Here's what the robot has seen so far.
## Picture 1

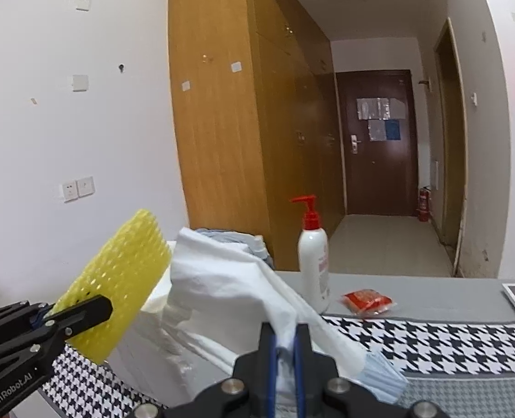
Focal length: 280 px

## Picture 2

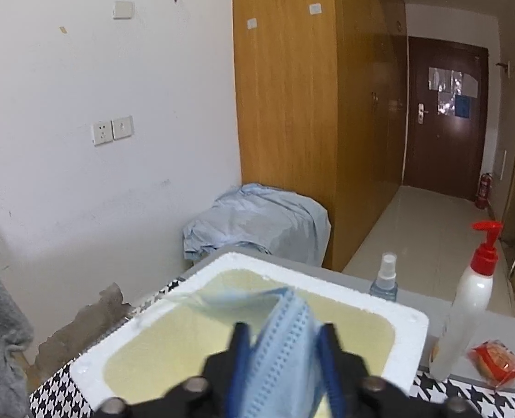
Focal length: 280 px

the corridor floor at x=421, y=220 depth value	2.37m
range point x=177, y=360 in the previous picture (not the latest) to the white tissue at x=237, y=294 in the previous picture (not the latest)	0.17m
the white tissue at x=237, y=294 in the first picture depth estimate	0.11m
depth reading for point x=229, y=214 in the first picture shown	1.70m
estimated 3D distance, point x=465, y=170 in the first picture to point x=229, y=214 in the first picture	1.64m
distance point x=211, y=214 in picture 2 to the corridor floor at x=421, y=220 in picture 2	2.04m
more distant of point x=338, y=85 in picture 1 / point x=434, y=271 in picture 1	Point x=338, y=85 in picture 1
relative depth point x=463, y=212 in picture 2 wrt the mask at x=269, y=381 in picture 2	2.43m
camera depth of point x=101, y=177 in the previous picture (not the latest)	1.25m
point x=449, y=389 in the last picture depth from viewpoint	0.22m
